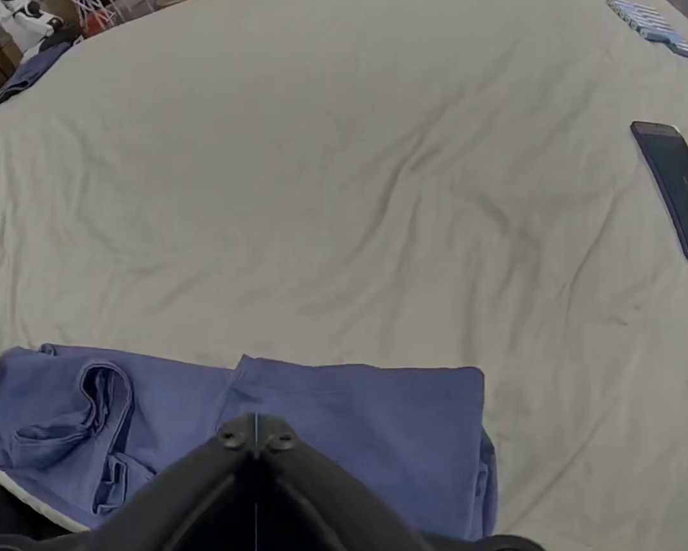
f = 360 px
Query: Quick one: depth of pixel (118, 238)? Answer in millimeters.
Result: 341 mm
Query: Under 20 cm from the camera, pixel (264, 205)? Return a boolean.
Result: False
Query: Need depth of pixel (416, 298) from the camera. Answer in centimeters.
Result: 27.1 cm
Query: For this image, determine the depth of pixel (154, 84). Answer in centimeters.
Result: 50.6 cm
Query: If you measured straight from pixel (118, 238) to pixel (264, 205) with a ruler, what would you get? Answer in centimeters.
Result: 17.2 cm
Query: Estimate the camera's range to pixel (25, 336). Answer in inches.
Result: 11.4 in
